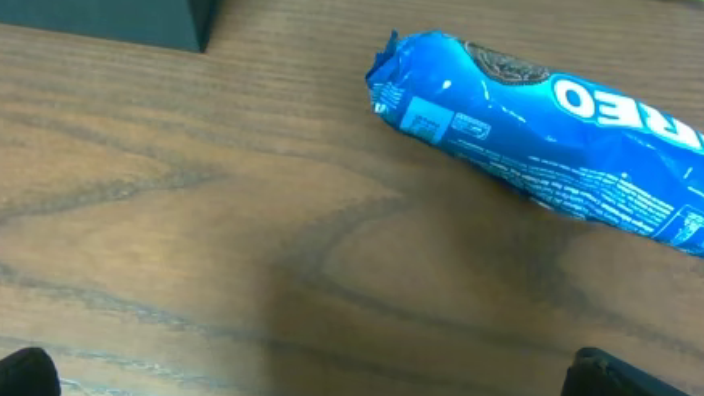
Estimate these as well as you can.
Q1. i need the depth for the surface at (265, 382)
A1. The surface at (265, 382) sits about 19.0 centimetres away.

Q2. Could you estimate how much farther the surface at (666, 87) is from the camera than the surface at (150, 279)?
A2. About 6.5 centimetres.

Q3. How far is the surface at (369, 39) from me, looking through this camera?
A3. Close to 25.3 centimetres.

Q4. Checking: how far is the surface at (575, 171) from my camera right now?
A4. Around 20.4 centimetres.

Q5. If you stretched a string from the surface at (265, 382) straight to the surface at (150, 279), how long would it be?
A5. Looks like 5.9 centimetres.

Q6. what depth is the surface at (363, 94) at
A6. 24.1 centimetres or so.

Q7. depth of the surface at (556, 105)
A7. About 20.1 centimetres from the camera.

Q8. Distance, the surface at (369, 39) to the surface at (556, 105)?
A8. They're about 9.5 centimetres apart.

